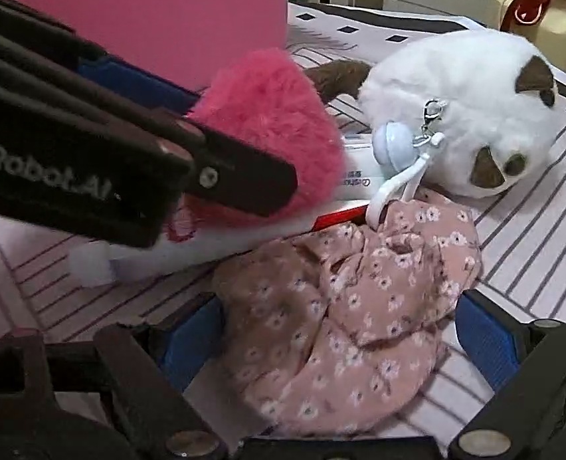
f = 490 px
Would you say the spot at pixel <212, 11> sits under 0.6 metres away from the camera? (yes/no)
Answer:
yes
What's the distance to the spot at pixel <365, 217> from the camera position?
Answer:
0.182 metres
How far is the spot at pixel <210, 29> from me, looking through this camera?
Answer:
0.280 metres
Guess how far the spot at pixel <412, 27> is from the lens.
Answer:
0.398 metres
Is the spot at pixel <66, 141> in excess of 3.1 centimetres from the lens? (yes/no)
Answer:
yes
